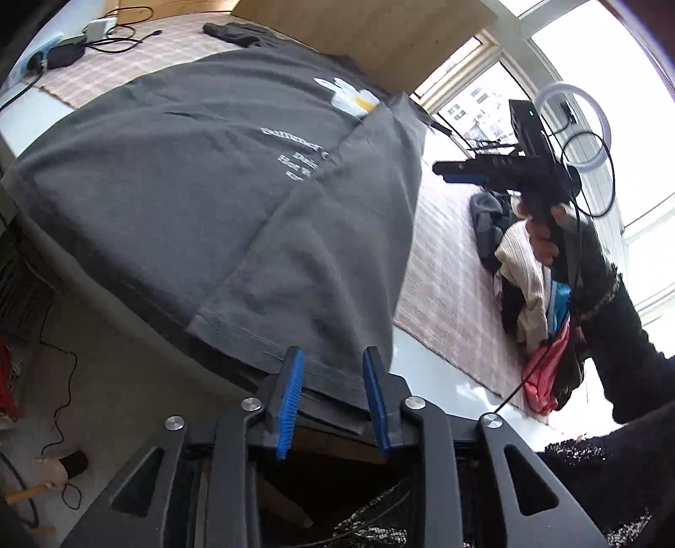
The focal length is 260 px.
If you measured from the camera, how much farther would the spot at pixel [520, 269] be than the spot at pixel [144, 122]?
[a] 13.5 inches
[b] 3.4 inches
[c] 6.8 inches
c
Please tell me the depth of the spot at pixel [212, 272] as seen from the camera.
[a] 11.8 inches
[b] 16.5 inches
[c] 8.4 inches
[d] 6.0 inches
d
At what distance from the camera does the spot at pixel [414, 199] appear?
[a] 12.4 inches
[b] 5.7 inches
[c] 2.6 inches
a
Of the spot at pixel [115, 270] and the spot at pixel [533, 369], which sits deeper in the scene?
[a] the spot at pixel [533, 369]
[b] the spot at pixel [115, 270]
a
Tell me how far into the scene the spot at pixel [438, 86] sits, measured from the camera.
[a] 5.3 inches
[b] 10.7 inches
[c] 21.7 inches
c
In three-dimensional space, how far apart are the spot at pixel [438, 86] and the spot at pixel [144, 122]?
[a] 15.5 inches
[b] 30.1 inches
b
